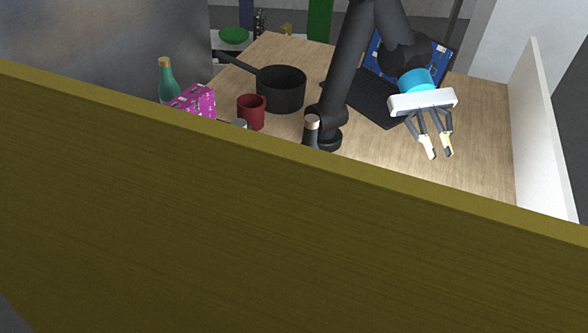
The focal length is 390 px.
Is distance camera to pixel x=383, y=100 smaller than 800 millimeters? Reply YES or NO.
NO
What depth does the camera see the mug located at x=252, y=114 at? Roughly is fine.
Its depth is about 1170 millimeters.
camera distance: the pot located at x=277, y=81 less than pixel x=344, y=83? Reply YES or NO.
NO
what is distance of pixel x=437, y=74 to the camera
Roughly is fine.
Approximately 1322 millimeters.
